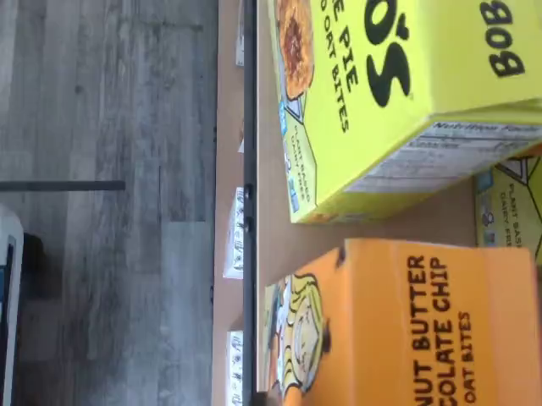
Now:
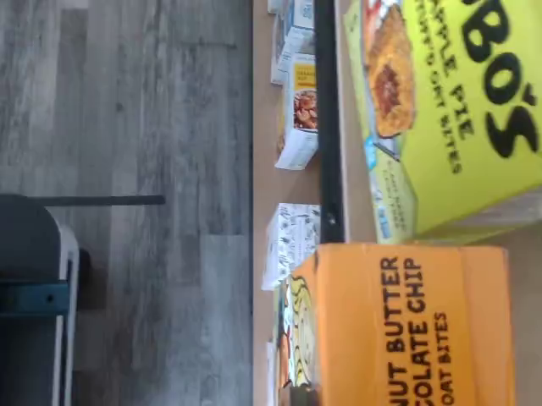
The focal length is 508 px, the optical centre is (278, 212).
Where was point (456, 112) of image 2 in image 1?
[344, 60]
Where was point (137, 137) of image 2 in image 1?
[97, 120]
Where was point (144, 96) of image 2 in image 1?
[104, 77]
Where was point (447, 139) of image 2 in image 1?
[337, 92]
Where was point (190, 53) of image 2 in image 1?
[154, 34]
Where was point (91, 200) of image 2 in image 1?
[46, 184]
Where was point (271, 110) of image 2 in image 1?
[235, 93]
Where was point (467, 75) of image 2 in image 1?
[351, 15]
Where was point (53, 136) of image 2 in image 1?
[8, 118]
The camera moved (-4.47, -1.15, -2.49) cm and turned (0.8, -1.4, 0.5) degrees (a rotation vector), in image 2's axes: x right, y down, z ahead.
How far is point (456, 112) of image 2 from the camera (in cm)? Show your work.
In image 1: (344, 60)
Lens distortion: small
Corrected for the turn = (344, 60) rotated by (-0.8, 1.4, -0.5) degrees = (355, 67)
Disparity in x = 355 − 456 = -101 px
Pixels from centre = 355 − 278 = 77 px
Depth = (focal length × move right − pixels from centre × move ahead) / disparity = (508 × (-4.47) − 77 × (-2.49)) / (-101) = (-2270.76 − (-191.73)) / (-101) = -2079.03 / (-101) = 20.6 cm
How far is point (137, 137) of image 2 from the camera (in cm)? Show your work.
In image 1: (97, 120)
Lens distortion: small
Corrected for the turn = (97, 120) rotated by (-0.8, 1.4, -0.5) degrees = (111, 130)
Disparity in x = 111 − 137 = -26 px
Pixels from centre = 111 − 278 = -167 px
Depth = (focal length × move right − pixels from centre × move ahead) / disparity = (508 × (-4.47) − (-167) × (-2.49)) / (-26) = (-2270.76 − 415.83) / (-26) = -2686.59 / (-26) = 103.3 cm
